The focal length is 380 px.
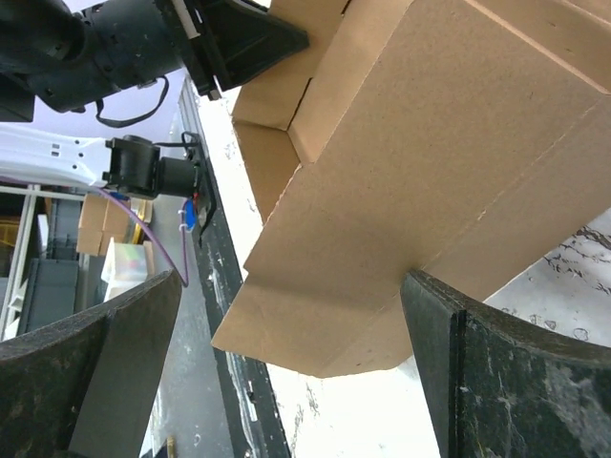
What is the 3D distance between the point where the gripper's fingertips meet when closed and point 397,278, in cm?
4.4

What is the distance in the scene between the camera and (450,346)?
103 millimetres

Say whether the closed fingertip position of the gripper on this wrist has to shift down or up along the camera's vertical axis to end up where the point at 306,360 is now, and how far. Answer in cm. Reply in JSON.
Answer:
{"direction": "down", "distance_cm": 4.9}

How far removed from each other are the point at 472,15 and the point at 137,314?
0.120m

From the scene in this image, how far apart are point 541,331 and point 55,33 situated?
0.289 meters

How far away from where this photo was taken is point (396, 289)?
15.8cm

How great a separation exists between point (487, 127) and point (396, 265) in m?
0.061

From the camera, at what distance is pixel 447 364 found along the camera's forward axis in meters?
0.105

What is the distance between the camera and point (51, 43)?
0.747 ft

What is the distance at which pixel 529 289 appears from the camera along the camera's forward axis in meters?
0.175

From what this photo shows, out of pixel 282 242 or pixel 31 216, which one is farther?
pixel 31 216

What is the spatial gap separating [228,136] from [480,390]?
50.9cm

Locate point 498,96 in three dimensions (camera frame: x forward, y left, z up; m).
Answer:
(0.102, -0.052, 0.037)

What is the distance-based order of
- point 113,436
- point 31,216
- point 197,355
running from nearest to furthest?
point 113,436
point 197,355
point 31,216

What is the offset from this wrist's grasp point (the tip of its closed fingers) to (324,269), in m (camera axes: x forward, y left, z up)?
(0.000, -0.013, 0.003)

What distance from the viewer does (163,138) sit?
880mm

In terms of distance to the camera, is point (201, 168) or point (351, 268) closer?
point (351, 268)

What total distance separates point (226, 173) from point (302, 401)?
330 millimetres

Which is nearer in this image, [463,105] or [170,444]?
[463,105]

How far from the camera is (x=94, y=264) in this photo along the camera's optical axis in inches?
89.11

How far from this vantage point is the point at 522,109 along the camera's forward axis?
0.339 feet

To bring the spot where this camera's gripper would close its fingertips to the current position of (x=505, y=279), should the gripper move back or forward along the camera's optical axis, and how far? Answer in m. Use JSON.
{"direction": "forward", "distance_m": 0.024}

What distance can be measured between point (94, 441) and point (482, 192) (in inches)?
5.10

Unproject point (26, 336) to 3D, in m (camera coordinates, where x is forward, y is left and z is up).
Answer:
(0.084, 0.064, -0.024)

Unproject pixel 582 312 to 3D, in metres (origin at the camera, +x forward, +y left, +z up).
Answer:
(0.156, -0.116, -0.034)

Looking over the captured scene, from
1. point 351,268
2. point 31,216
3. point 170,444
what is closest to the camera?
point 351,268

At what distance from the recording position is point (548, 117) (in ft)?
0.342
